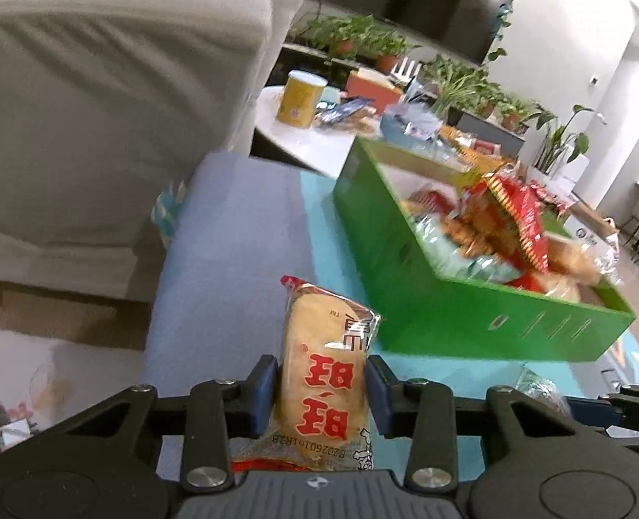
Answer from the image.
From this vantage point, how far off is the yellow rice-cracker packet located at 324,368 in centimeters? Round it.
13

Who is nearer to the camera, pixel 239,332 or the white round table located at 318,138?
pixel 239,332

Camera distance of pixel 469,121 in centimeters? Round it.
245

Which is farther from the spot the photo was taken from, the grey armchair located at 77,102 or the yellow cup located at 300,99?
yellow cup

